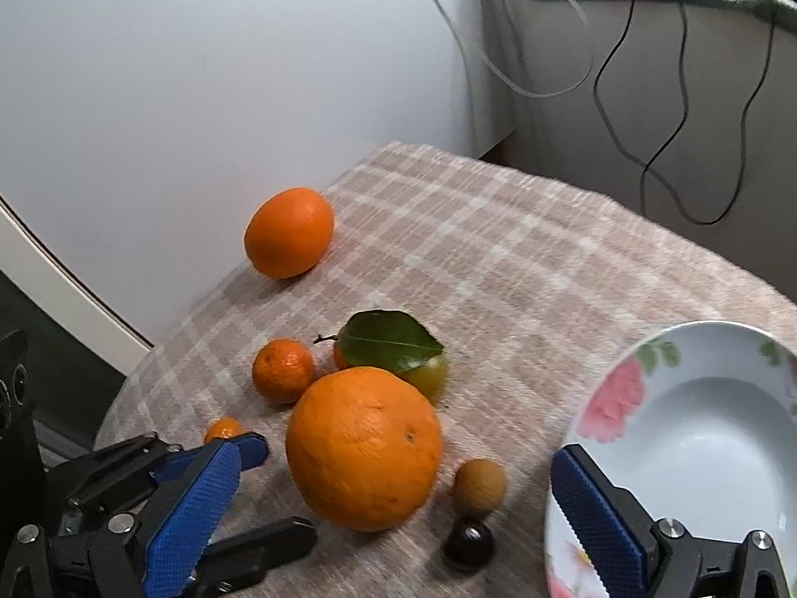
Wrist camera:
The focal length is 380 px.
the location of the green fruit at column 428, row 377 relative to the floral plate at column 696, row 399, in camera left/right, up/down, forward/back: 132 mm left, 11 mm up and 49 mm forward
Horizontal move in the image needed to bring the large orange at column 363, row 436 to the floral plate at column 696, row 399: right.
